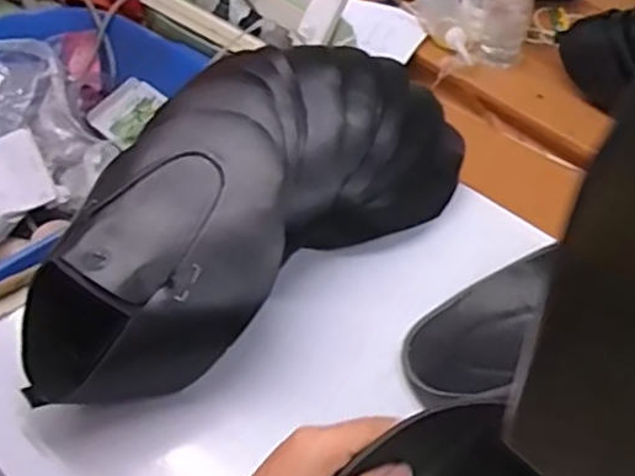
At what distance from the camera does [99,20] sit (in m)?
1.054

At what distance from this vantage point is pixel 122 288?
1.649 feet

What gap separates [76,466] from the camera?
0.530 metres

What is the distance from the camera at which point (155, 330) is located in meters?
0.508

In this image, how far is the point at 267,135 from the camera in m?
0.585

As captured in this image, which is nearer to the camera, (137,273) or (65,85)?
(137,273)

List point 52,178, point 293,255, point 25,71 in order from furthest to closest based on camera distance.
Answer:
1. point 25,71
2. point 52,178
3. point 293,255

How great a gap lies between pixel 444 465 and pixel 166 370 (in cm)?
23.5

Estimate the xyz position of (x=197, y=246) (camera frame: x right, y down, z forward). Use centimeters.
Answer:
(-8.7, 0.7, 53.2)

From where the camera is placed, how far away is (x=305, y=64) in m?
0.652

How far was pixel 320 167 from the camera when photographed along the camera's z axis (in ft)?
1.990

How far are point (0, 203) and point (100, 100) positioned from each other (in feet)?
0.783

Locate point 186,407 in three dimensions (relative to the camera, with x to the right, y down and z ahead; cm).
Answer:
(-10.4, 13.8, 57.2)

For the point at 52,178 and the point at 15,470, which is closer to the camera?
the point at 15,470

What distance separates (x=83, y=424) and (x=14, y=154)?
19.68 inches

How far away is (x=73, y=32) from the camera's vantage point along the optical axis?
3.448 ft

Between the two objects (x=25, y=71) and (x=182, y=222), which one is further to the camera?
(x=25, y=71)

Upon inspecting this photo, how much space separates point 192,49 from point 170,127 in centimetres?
43.8

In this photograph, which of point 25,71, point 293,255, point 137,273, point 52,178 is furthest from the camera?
point 25,71

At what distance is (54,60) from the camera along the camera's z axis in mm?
1004

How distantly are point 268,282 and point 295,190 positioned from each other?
8.3 cm

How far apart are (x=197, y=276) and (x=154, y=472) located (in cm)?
16.2

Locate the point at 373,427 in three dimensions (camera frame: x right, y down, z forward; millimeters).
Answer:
(29, 96, 349)
